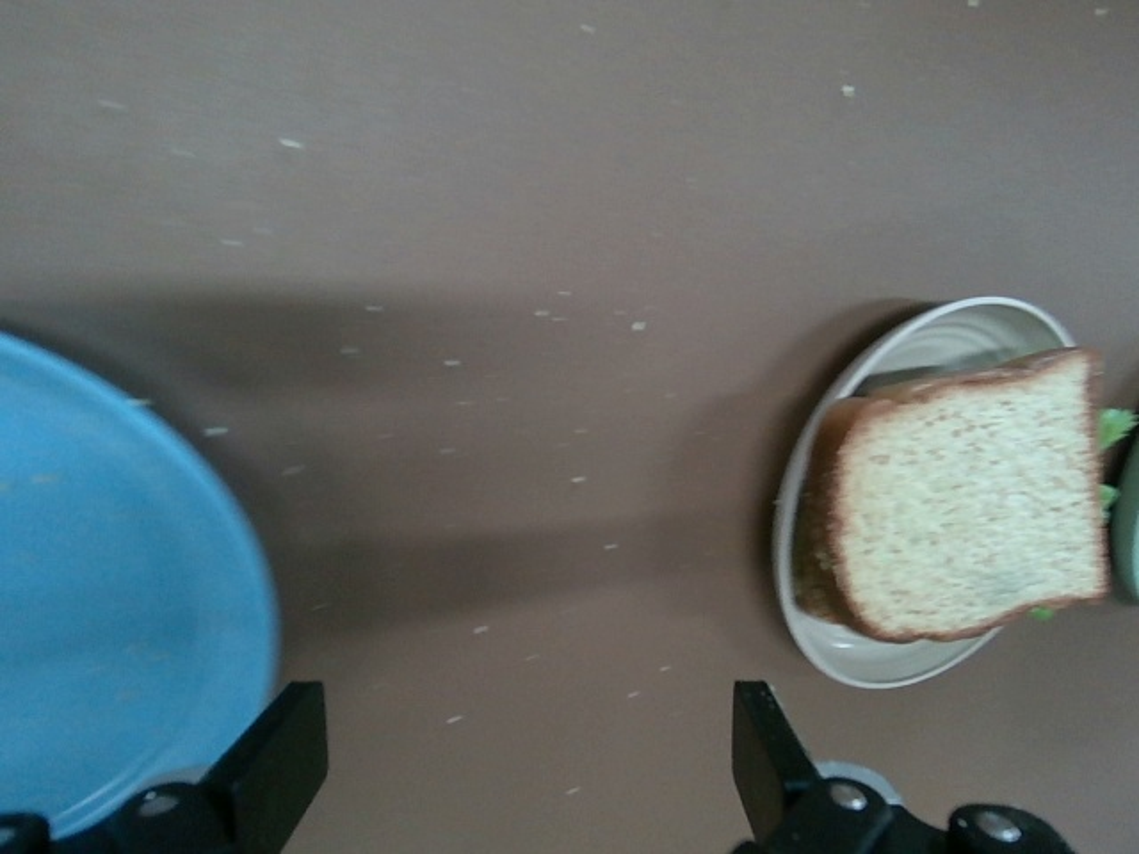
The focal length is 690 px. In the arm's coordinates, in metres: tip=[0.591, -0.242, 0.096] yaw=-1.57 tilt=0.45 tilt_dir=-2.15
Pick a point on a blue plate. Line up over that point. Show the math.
Blue plate: at (139, 604)
Going straight down, the gripper lands at: (441, 519)
Offset right in the picture ≈ -0.098 m
Offset up in the picture ≈ -0.006 m
Picture right, in the arm's axes = (cos(yaw), sin(yaw)) = (cos(-1.57), sin(-1.57)) = (0.001, -1.000)
Picture up, in the arm's axes = (-sin(yaw), cos(yaw)) = (1.000, 0.001)
Move = offset right * picture right + offset up * picture up = -0.098 * (0.001, -1.000) + (-0.006) * (1.000, 0.001) = (-0.006, 0.098) m
Target = tip + move = (0.591, -0.242) + (-0.006, 0.098) = (0.585, -0.144) m
Length of the move = sqrt((-0.006)^2 + 0.098^2) = 0.098 m
Lined up before the move (within 0.02 m)? 0.098 >= 0.02, so no
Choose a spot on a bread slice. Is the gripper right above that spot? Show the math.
Bread slice: at (951, 520)
Going straight down, the gripper lands at: (441, 519)
Offset right in the picture ≈ 0.194 m
Offset up in the picture ≈ -0.013 m
Picture right, in the arm's axes = (cos(yaw), sin(yaw)) = (cos(-1.57), sin(-1.57)) = (0.001, -1.000)
Picture up, in the arm's axes = (-sin(yaw), cos(yaw)) = (1.000, 0.001)
Move = offset right * picture right + offset up * picture up = 0.194 * (0.001, -1.000) + (-0.013) * (1.000, 0.001) = (-0.013, -0.194) m
Target = tip + move = (0.591, -0.242) + (-0.013, -0.194) = (0.578, -0.436) m
Length of the move = sqrt((-0.013)^2 + (-0.194)^2) = 0.194 m
Lined up (within 0.02 m)? 0.194 >= 0.02, so no
